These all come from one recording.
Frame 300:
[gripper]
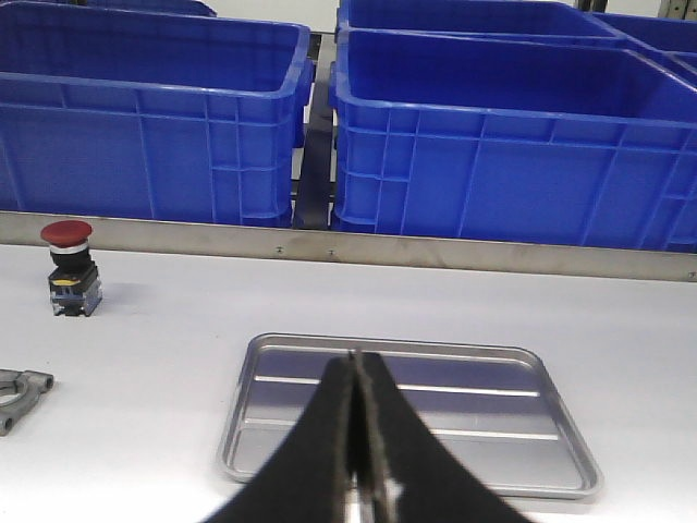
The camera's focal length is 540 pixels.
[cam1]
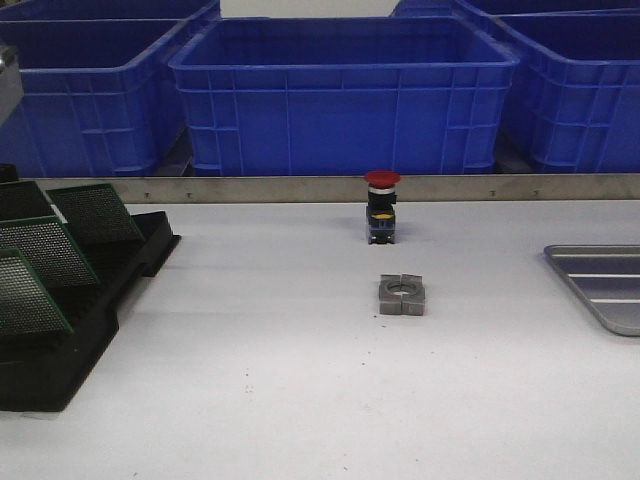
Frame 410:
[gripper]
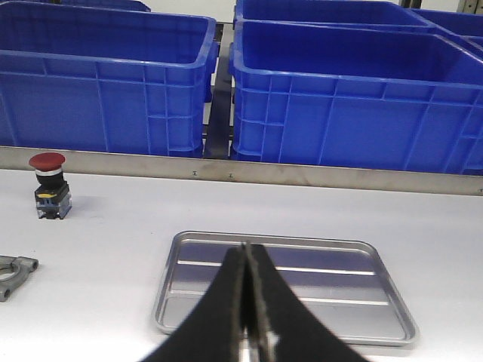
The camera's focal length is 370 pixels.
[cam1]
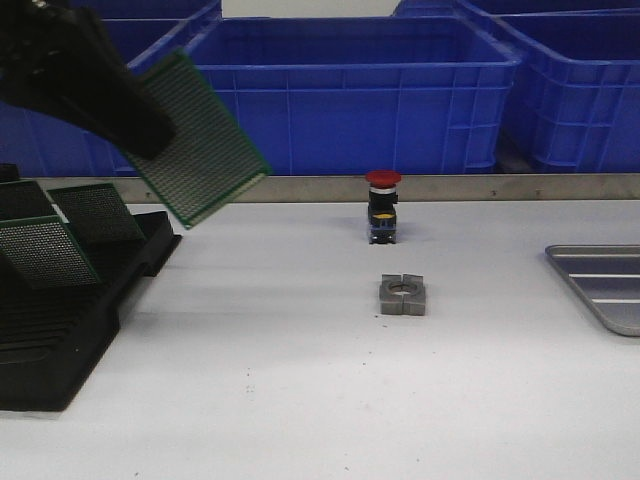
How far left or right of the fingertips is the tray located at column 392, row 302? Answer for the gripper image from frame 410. 147 millimeters to the right
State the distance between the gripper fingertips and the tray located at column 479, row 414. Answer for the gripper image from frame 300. Approximately 298 millimeters
